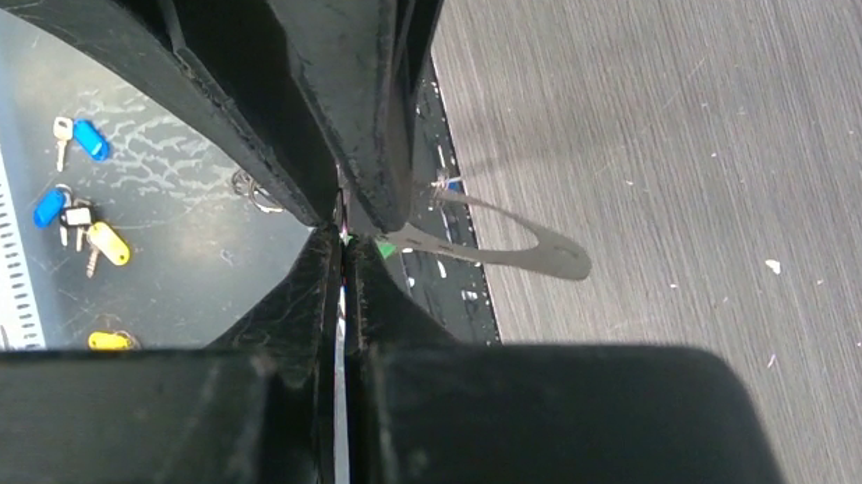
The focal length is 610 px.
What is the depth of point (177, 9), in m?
0.08
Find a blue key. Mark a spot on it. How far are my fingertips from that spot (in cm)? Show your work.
Where the fingertips would meet: at (344, 238), depth ≈ 14.9 cm
Blue key: at (87, 135), depth ≈ 58.1 cm
Forward = object depth - fingertip depth = 58.1 - 14.9 = 43.2 cm
Right of the fingertips ≈ -25.7 cm
Down from the fingertips ≈ -4.6 cm
Distance = sqrt(forward^2 + right^2 + down^2) = sqrt(43.2^2 + (-25.7)^2 + (-4.6)^2) = 50.5 cm
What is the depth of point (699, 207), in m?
0.41
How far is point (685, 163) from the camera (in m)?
0.41
